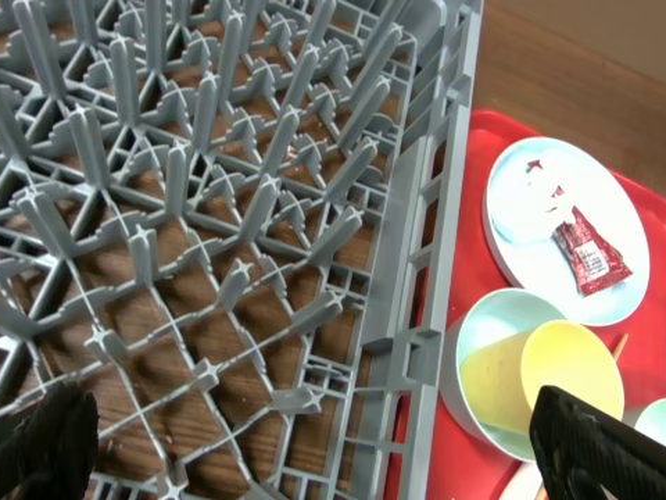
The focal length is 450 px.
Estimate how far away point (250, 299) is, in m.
0.319
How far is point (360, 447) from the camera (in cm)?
28.8
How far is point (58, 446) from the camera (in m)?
0.083
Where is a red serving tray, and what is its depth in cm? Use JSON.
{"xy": [663, 361], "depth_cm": 41.9}
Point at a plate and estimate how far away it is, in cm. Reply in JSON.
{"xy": [533, 264], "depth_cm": 40.2}
